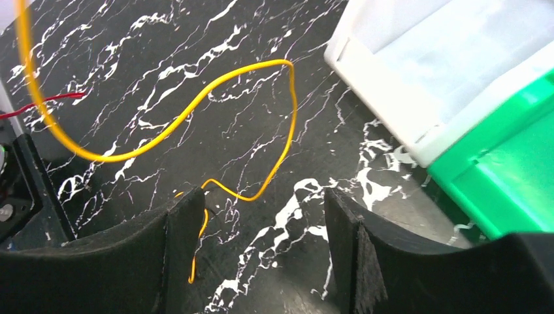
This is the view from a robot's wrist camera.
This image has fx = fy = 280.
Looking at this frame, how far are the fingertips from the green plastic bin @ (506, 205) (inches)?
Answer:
5.3
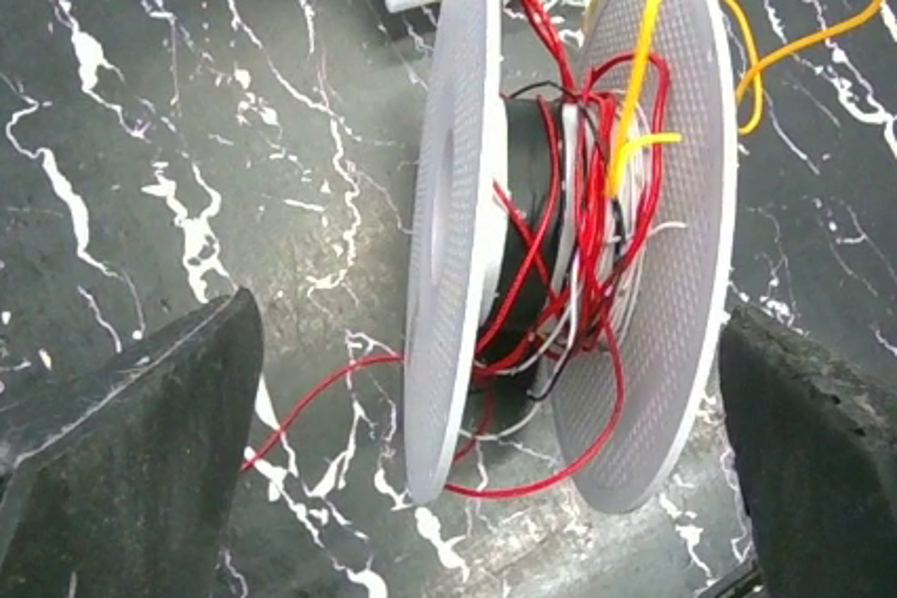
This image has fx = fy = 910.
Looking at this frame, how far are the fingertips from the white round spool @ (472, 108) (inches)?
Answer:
3.8
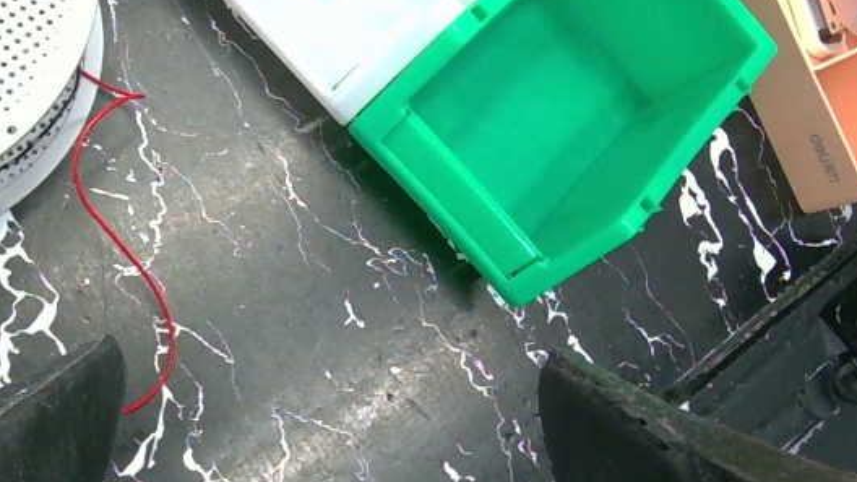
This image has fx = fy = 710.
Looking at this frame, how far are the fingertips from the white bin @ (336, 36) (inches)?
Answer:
8.2
